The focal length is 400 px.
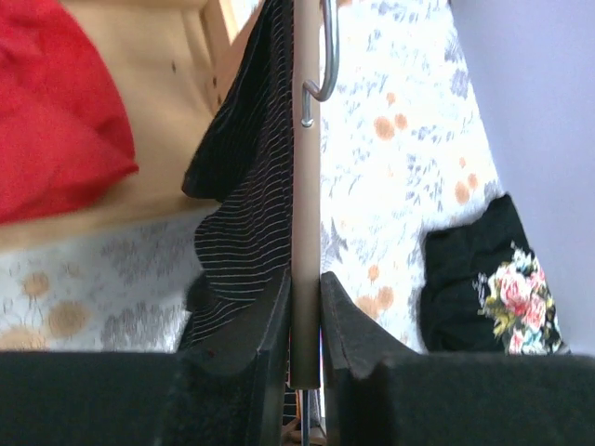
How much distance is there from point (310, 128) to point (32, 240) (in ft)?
0.874

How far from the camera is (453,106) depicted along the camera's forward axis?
2.212ft

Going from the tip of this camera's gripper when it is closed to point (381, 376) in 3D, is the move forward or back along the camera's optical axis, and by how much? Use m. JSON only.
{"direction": "back", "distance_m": 0.110}

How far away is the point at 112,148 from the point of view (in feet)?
1.176

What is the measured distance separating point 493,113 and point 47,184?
2.336ft

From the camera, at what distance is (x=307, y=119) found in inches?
5.74

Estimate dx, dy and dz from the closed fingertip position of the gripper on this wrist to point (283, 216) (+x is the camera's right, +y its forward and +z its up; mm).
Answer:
(-9, 28, 24)

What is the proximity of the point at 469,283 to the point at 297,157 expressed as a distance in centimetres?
52.4

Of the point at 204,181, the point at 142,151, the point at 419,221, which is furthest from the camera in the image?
the point at 419,221

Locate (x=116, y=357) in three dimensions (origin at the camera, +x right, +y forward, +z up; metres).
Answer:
(-0.016, 0.035, -0.012)

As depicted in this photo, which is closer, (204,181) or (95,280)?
(204,181)

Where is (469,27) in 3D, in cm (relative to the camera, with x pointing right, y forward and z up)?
(32.0, 73.2, 36.5)

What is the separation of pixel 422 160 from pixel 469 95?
0.192m

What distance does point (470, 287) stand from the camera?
0.591m

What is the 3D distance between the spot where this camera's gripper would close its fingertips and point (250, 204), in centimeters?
8.0

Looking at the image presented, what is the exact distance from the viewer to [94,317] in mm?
367

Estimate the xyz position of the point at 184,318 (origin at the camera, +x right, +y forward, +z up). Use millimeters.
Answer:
(-114, 406, -96)

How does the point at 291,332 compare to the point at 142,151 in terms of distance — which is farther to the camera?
the point at 142,151

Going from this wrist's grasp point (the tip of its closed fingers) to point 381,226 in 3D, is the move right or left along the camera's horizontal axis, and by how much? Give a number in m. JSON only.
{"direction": "right", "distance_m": 0.115}

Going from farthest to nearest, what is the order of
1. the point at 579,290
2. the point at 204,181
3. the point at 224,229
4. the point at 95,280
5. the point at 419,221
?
the point at 579,290 > the point at 419,221 > the point at 95,280 > the point at 204,181 > the point at 224,229

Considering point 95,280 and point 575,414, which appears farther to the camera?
point 95,280

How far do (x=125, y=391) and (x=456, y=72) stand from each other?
77.6 cm

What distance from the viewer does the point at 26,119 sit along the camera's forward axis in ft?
1.036

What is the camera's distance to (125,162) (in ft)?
1.185

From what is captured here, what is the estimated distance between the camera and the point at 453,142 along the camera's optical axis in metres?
0.661

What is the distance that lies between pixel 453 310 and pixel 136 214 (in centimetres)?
44.1

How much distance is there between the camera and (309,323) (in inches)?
5.11
